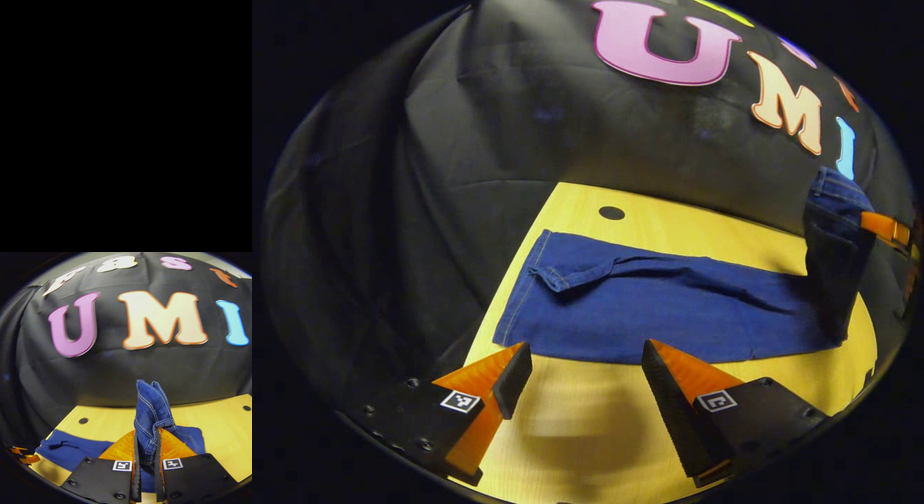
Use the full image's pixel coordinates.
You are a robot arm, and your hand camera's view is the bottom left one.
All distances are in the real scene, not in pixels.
dist the point at (202, 368) to the point at (166, 368): 12.0 cm
Euclidean distance the point at (190, 315) to the point at (91, 384): 39.1 cm
the point at (84, 370)-the point at (202, 368) closer to camera: the point at (202, 368)
the point at (190, 315) observed depth: 21.7 cm
the point at (174, 366) depth from viewpoint: 29.8 cm
